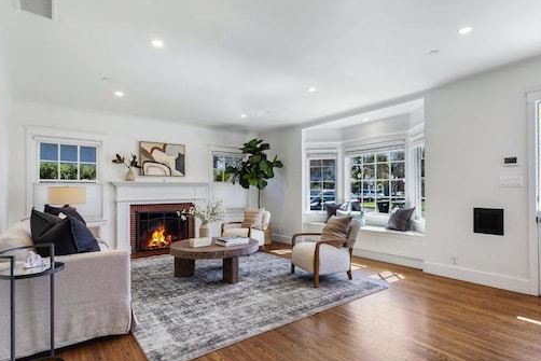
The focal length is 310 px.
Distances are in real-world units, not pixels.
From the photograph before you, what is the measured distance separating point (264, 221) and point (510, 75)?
14.7ft

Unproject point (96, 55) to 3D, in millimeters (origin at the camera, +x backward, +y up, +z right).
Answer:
(-3380, 1307, -1817)

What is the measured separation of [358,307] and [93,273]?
2.39 m

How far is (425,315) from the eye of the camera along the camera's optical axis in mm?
2788

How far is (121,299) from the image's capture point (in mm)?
2496

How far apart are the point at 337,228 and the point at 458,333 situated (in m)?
1.83

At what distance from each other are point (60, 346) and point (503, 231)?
4.49 metres

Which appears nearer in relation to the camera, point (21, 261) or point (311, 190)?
point (21, 261)

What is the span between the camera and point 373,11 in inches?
97.6

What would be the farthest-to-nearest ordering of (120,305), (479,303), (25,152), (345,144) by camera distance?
(345,144) → (25,152) → (479,303) → (120,305)

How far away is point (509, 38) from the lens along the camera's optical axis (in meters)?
2.85

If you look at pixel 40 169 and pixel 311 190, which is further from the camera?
pixel 311 190

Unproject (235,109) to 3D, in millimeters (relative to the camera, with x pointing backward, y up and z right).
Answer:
(-5426, 1225, -591)

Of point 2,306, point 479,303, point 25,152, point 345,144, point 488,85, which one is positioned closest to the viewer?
point 2,306

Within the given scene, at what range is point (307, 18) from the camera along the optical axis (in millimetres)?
2610

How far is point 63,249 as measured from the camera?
2464 millimetres

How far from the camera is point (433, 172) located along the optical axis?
13.8 feet

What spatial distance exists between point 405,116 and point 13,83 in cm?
582

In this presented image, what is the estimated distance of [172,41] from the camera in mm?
3057

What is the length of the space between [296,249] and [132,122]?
13.3 ft

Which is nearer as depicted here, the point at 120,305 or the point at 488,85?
the point at 120,305

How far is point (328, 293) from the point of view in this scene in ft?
11.1

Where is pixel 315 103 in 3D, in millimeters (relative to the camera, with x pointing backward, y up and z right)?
(-5038, 1239, 741)
